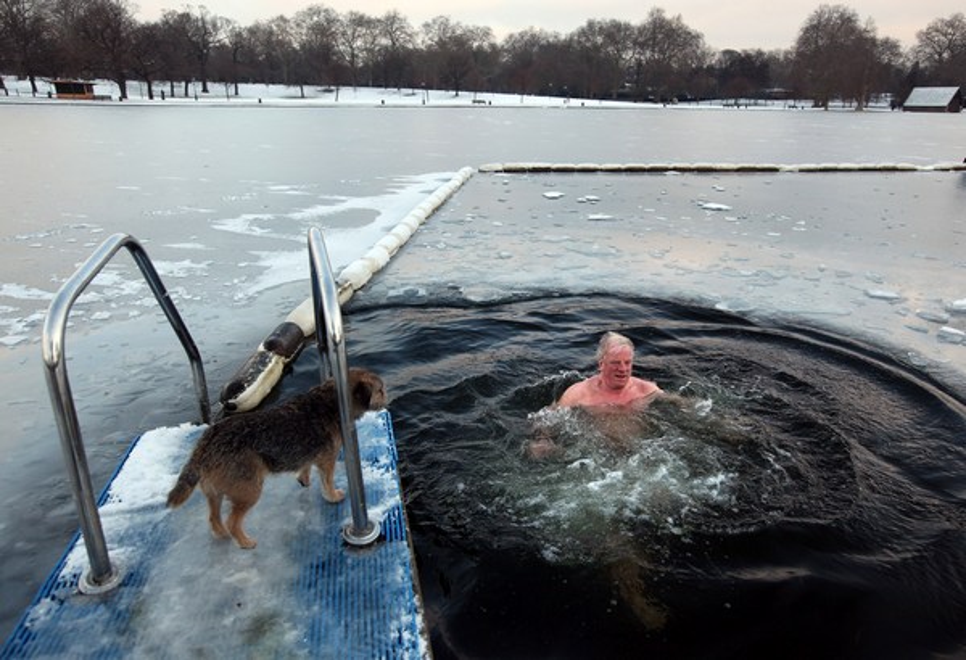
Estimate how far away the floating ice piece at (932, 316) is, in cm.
565.6
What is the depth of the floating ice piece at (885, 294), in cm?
629.3
